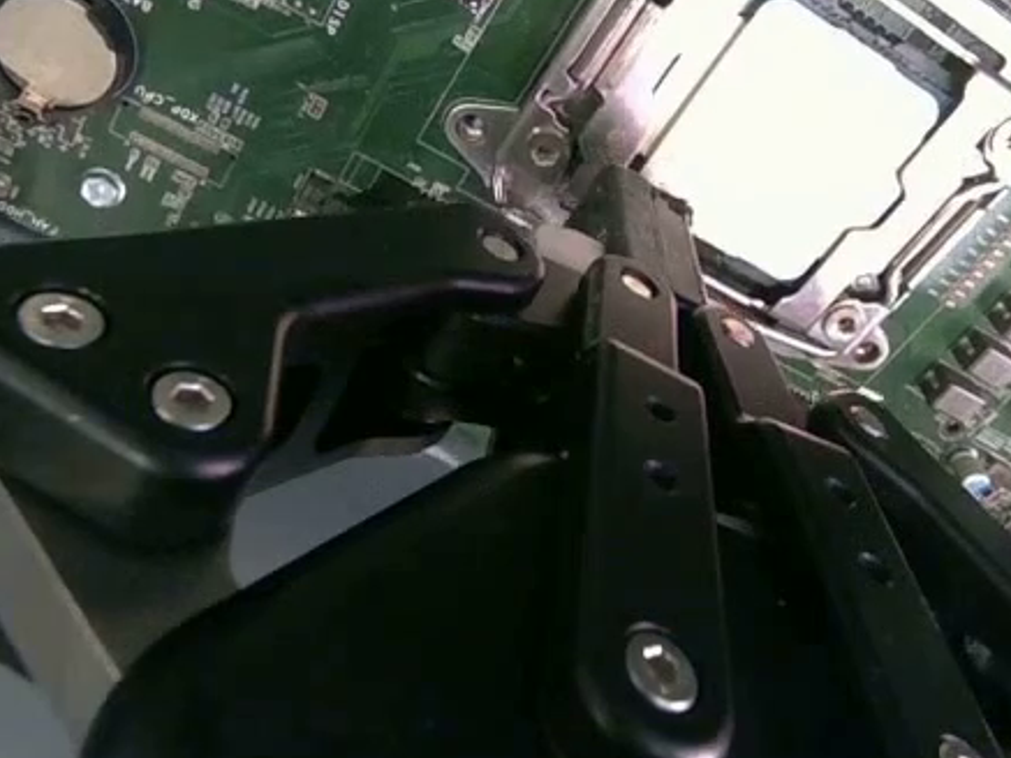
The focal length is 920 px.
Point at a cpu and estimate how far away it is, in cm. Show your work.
Location: (790, 137)
Opposite edges: (720, 248), (864, 47)
Apparent size = √((864 - 720)² + (248 - 47)²) = 247 px
True size ≈ 4.3 cm
Depth = focal length × true size / apparent size = 920 × 4.3 / 247 = 16.0 cm
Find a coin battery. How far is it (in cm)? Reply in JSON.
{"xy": [52, 45], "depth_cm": 15.2}
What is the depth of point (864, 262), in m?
0.18
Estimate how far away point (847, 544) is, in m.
0.09
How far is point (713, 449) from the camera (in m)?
0.11
